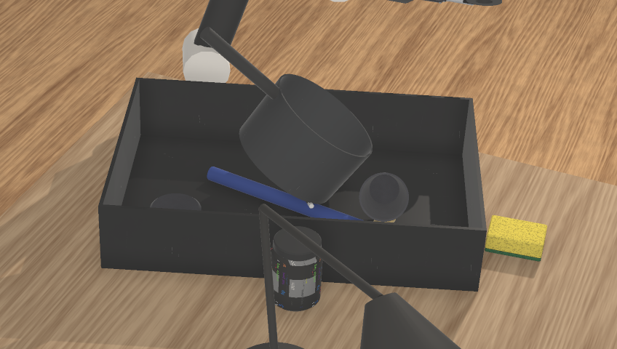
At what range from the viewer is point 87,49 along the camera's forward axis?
15.407 ft

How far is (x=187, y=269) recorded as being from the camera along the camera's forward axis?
220.3 cm

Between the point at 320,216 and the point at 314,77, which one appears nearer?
the point at 320,216

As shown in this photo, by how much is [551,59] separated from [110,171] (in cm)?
283.5

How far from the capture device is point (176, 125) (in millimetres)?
2519

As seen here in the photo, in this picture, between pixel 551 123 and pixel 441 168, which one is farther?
pixel 551 123

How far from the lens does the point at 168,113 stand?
8.218 ft

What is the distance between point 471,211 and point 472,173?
0.069 meters

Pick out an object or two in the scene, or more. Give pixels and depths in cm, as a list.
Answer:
- cup (383, 197): 234.9 cm
- pot (292, 139): 225.3 cm

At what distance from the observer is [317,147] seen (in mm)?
2248

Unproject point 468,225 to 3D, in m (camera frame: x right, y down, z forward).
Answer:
(0.270, 0.086, 2.339)

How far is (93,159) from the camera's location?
8.089 ft

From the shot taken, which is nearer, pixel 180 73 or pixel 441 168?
pixel 441 168

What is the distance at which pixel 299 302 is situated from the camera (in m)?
2.123

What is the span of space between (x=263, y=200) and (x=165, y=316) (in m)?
0.344

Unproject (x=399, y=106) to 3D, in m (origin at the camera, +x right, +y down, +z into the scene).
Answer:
(0.163, -0.121, 2.476)

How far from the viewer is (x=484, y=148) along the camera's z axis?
14.064ft

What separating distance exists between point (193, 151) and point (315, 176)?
31.1 cm
